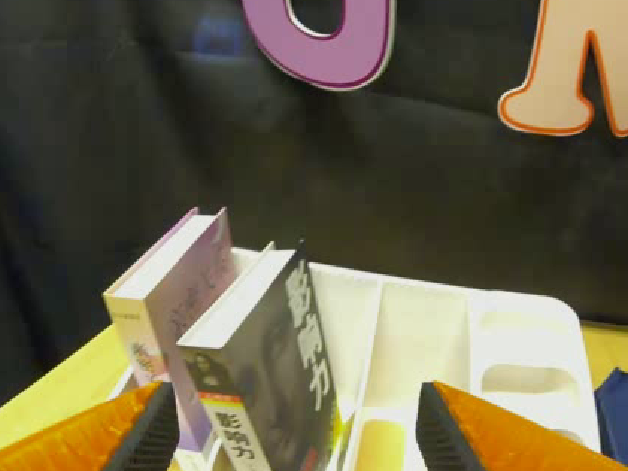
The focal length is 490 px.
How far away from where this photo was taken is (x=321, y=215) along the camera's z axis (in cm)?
64.3

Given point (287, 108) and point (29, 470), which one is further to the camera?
point (287, 108)

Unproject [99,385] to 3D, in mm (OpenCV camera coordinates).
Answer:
(-251, 207, 501)

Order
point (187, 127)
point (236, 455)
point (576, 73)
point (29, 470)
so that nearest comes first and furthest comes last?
point (29, 470), point (236, 455), point (576, 73), point (187, 127)

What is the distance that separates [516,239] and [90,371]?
0.571 meters

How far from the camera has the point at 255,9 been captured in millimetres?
513

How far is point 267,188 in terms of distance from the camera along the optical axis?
642mm

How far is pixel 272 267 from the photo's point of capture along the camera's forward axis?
356 mm

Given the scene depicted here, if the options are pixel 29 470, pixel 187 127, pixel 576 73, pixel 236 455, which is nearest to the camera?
pixel 29 470

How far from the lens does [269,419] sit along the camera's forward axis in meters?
0.288

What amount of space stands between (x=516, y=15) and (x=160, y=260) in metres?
0.447

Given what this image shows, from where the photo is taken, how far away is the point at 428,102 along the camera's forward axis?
519 mm

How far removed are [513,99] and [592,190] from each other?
171mm

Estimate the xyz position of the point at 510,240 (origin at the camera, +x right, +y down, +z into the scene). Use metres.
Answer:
(0.257, 0.012, 0.588)

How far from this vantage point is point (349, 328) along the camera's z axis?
0.447 m

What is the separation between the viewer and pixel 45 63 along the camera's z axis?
21.07 inches

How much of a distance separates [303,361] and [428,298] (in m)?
0.132

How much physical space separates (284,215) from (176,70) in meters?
0.268

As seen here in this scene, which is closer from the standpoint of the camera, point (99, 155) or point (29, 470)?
point (29, 470)

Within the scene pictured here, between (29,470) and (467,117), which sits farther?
(467,117)

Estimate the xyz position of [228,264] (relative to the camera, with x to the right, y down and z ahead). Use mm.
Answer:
(-71, 28, 394)

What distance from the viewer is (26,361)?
0.712 m

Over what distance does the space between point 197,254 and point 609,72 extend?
477mm
